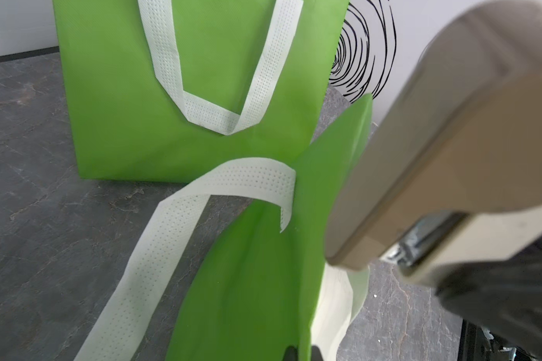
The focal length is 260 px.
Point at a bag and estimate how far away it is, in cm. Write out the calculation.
Position in the image: (136, 139)
Endpoints: (64, 79), (327, 79)
Apparent span = 327 - 64 = 263 px
Physical span ≈ 24.0 cm
Distance from the camera = focal length · physical span / apparent span = 260 · 24.0 / 263 = 23.7 cm
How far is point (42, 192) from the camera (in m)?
0.27
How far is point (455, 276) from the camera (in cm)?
6.8
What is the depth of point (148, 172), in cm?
28.4
